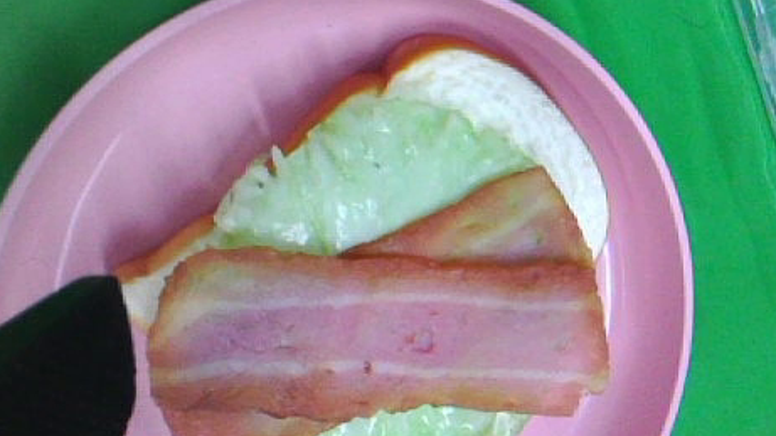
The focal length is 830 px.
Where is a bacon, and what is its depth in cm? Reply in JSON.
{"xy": [280, 334], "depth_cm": 22.8}
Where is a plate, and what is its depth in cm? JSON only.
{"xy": [150, 143], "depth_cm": 23.3}
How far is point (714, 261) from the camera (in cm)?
31.8
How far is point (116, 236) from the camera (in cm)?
23.4
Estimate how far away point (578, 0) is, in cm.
28.9
